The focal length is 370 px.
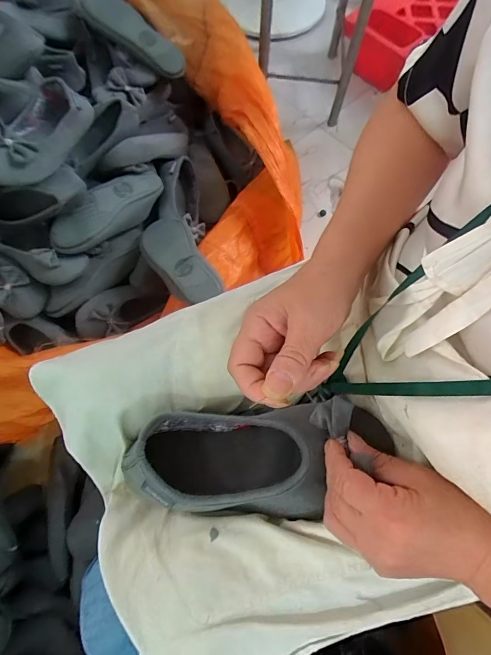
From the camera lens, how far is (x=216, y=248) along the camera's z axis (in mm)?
744

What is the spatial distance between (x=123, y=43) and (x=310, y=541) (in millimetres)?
967

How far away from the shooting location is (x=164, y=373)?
35.9cm

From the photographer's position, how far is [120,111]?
2.375ft

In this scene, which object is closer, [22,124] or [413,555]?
[413,555]

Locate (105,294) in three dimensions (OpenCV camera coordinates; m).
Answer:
(-0.277, -0.065, 0.733)

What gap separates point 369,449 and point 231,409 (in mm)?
140

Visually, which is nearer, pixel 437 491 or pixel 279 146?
pixel 437 491

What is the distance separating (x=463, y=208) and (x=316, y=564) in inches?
11.04

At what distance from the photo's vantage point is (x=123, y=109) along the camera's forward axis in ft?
2.373

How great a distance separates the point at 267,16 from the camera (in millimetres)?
898

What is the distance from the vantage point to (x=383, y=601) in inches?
12.00

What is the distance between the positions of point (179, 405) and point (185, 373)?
0.101 ft

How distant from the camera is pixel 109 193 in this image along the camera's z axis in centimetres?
73.4

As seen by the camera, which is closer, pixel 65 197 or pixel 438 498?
pixel 438 498

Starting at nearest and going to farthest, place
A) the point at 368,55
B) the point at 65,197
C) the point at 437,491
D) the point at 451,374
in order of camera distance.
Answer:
the point at 451,374
the point at 437,491
the point at 65,197
the point at 368,55

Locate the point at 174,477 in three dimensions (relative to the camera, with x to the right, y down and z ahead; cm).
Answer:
(-6.5, 13.6, 33.5)

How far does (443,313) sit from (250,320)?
123mm

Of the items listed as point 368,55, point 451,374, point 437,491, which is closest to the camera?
point 451,374

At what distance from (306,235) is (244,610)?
0.847 meters

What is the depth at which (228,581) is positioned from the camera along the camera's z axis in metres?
0.295

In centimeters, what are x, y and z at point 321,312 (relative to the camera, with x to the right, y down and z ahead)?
(5.2, -1.0, 25.2)

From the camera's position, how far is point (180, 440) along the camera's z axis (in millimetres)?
360
